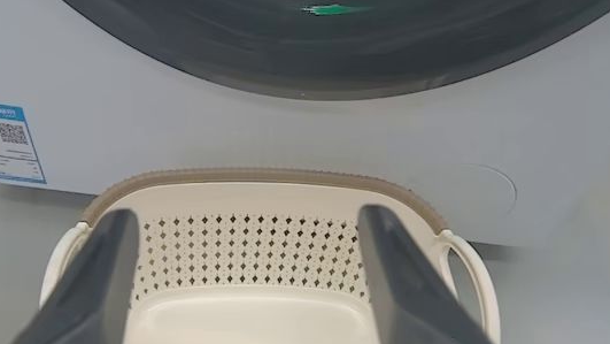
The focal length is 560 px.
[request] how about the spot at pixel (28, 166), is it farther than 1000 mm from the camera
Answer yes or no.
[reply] No.
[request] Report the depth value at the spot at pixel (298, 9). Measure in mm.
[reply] Its depth is about 354 mm.
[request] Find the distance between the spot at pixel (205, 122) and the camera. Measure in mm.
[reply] 475 mm.
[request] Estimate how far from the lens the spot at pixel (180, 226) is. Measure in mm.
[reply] It's about 466 mm away.
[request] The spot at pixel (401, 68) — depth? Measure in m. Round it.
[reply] 0.37 m or so.
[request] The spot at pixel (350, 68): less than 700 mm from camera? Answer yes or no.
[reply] Yes.
